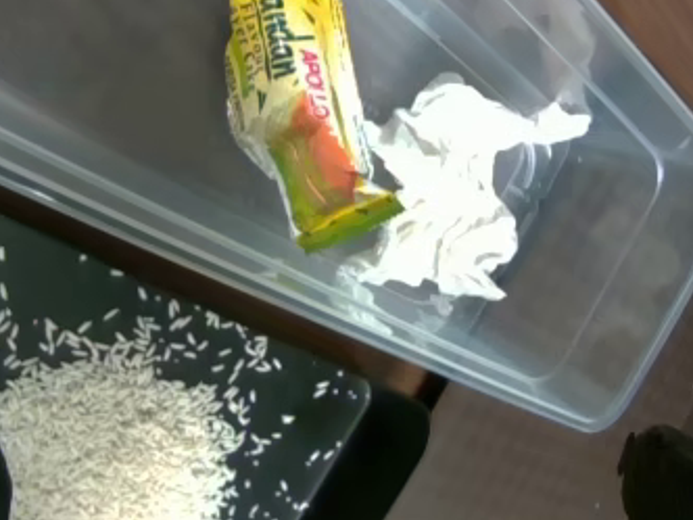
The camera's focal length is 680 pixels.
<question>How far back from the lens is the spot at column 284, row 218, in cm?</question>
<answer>30.1</answer>
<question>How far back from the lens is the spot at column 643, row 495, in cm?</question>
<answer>9.5</answer>
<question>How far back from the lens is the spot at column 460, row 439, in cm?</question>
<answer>42.2</answer>
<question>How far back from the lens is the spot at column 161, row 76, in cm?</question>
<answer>25.8</answer>
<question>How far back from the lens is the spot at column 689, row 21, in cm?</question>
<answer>41.8</answer>
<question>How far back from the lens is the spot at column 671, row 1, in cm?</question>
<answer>40.3</answer>
